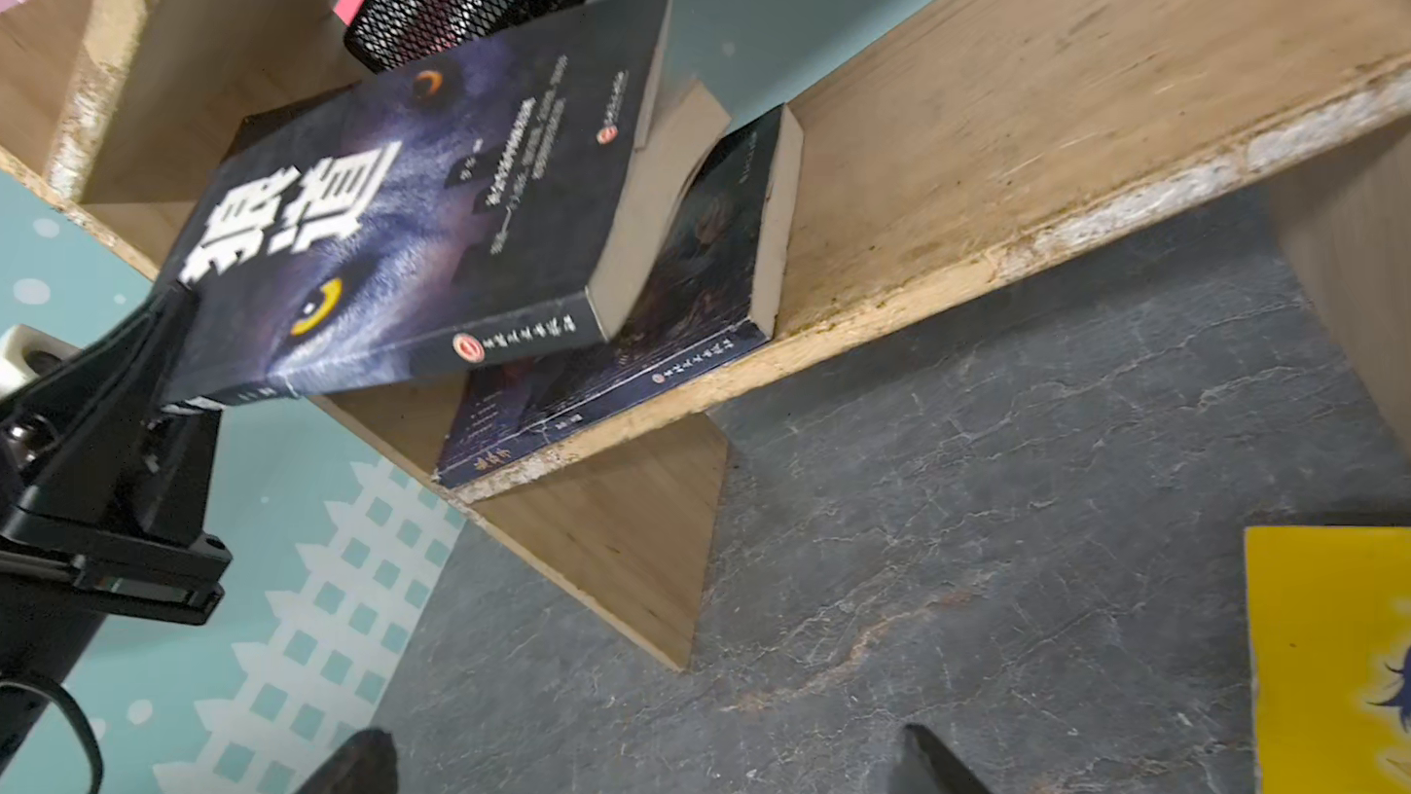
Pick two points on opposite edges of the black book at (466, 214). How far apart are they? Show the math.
Physical size ≈ 19.8 cm
Edges: (198, 306), (726, 126)
Apparent size = √((726 - 198)² + (306 - 126)²) = 558 px
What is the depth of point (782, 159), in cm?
29.2
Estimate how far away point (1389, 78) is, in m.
0.139
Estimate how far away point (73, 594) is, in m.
0.212
